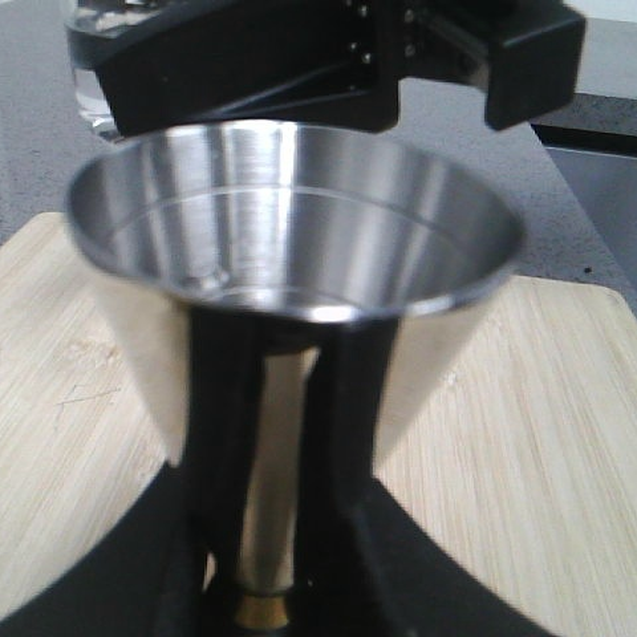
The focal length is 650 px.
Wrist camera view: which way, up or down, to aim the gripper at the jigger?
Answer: up
